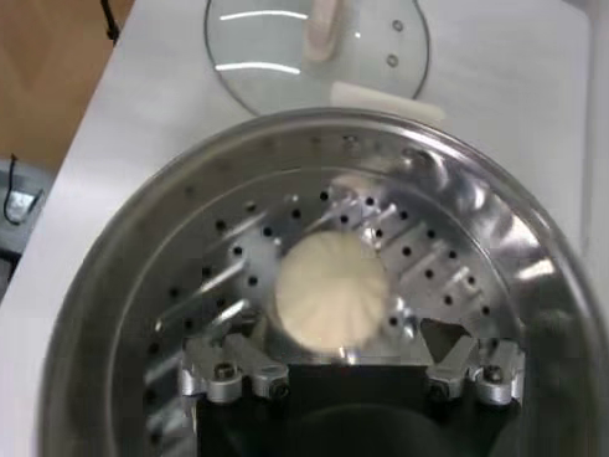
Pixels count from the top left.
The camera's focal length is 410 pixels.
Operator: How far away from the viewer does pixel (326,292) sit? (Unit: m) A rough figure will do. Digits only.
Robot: 0.24
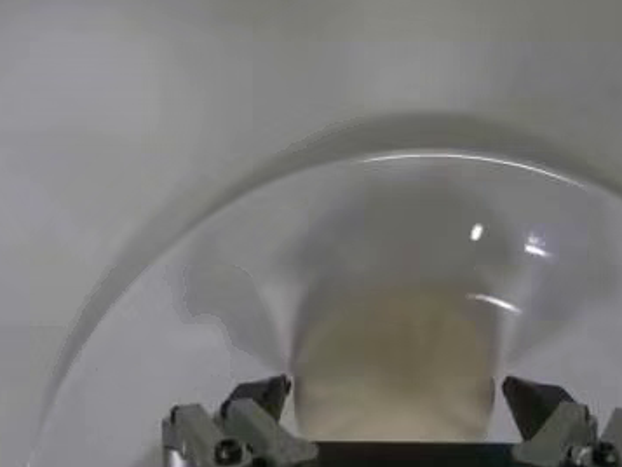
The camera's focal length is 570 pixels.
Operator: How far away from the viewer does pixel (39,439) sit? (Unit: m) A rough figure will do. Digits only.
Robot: 0.23
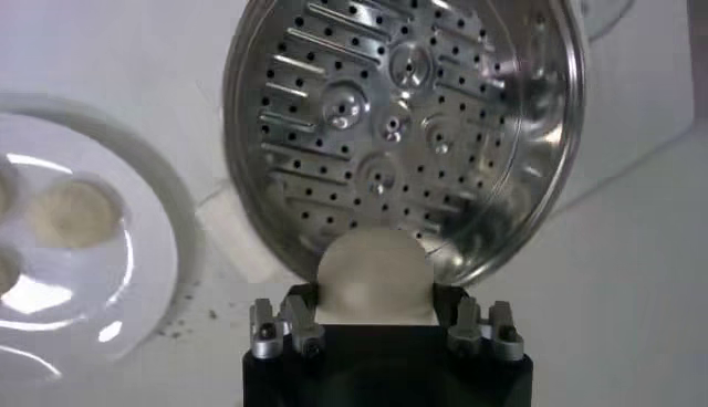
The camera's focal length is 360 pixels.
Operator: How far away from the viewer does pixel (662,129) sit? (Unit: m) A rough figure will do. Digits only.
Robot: 0.63
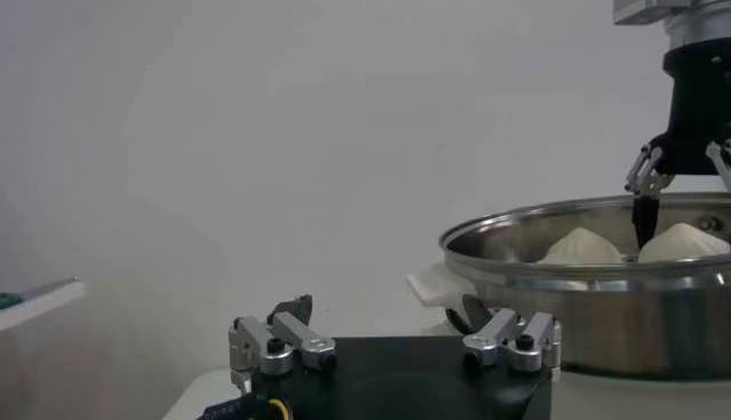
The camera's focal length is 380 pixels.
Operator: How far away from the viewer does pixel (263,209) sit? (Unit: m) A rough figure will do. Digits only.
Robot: 0.65
